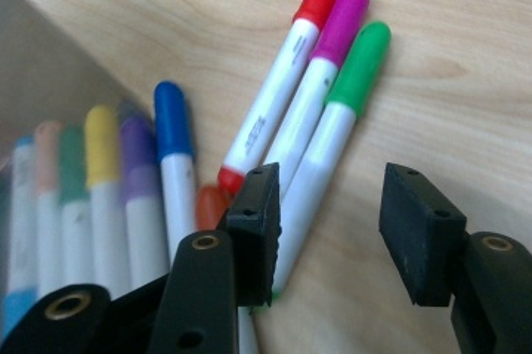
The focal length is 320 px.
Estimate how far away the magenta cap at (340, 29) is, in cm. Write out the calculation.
Actual size ≈ 1.5 cm
Endpoints: (327, 23), (355, 36)
Apparent size = √((355 - 327)² + (36 - 23)²) = 31 px
Distance from the camera = focal length · actual size / apparent size = 320 · 1.5 / 31 = 15.5 cm
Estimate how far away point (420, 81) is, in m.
0.148
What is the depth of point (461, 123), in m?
0.138
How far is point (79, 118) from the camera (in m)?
0.178
